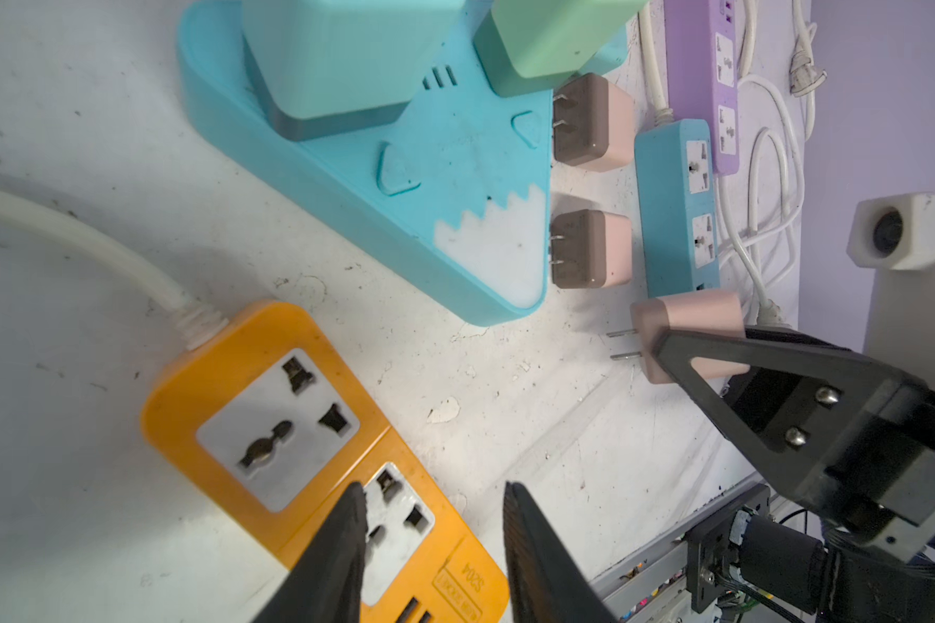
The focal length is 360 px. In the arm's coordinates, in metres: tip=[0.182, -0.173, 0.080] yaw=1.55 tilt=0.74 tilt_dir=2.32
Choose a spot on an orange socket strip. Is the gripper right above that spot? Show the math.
Orange socket strip: at (447, 584)
Spot straight below the gripper: (383, 460)
Gap right in the image: about 0.028 m
Gap up in the image: about -0.052 m
Image right, in the arm's axes = (cos(yaw), sin(yaw)) = (cos(1.55), sin(1.55)) = (0.021, 1.000)
Image up, in the arm's axes = (-sin(yaw), cos(yaw)) = (-1.000, 0.021)
Move = gap right * image right + gap up * image up = 0.028 * (0.021, 1.000) + (-0.052) * (-1.000, 0.021) = (0.053, 0.027) m
Target = tip + move = (0.182, -0.173) + (0.053, 0.027) = (0.235, -0.146) m
Length of the move = sqrt(0.053^2 + 0.027^2) = 0.059 m
Lined up (within 0.02 m)? 0.059 >= 0.02, so no
